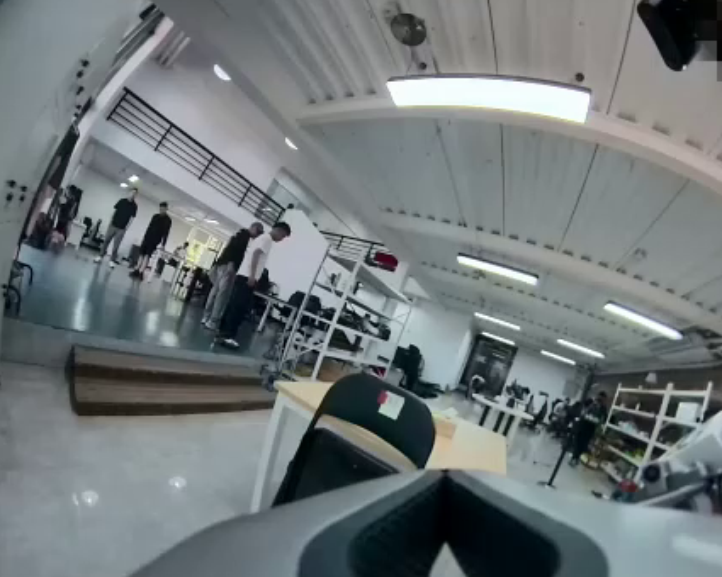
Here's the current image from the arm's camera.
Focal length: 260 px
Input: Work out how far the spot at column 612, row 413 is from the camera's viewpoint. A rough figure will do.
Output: Roughly 3.25 m.
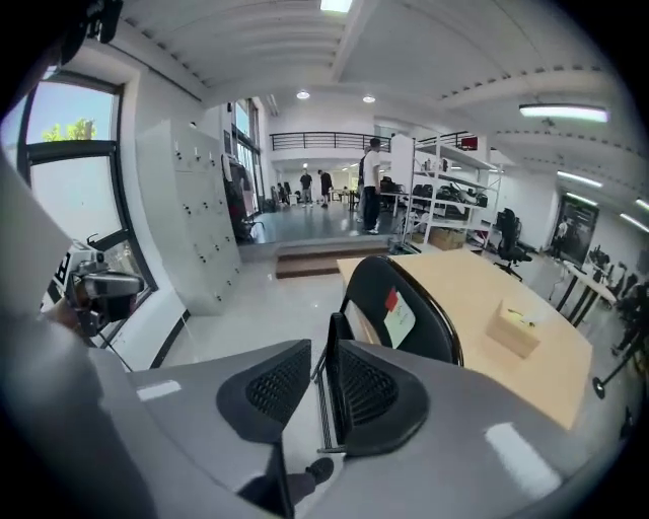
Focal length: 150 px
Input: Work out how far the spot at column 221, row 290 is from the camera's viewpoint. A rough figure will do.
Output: Roughly 1.47 m.
